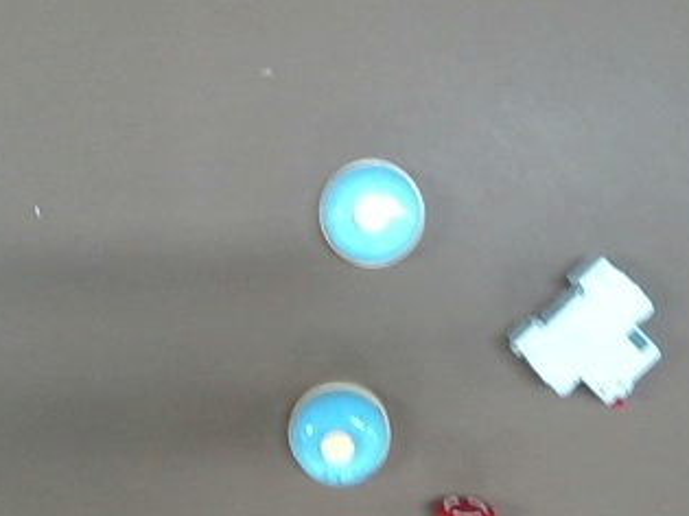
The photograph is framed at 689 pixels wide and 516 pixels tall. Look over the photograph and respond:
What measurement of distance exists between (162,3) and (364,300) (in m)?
0.219

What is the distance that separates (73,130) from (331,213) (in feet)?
0.559

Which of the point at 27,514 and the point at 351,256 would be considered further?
the point at 27,514

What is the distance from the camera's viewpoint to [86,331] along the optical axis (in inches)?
21.29

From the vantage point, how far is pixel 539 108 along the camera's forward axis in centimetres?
52.1

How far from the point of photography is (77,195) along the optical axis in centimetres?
53.7

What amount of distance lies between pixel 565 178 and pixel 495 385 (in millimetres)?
137

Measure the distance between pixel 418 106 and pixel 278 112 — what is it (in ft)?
0.282

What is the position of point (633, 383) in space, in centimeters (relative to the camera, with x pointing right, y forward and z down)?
(18.4, 52.7, 8.0)

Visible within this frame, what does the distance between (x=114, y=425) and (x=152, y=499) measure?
0.178 ft

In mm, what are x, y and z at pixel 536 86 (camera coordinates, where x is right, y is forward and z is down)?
(118, 520, -104)

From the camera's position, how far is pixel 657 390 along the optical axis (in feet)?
1.726

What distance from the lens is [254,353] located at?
0.537 metres

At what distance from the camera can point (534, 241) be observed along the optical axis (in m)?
0.525

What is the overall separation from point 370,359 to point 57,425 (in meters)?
0.206

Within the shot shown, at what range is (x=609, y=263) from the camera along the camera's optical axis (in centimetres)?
49.2

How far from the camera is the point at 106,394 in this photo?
0.542 meters

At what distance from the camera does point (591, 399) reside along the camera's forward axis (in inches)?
20.82

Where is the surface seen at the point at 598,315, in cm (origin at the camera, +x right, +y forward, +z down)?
(14.9, 49.1, 3.4)
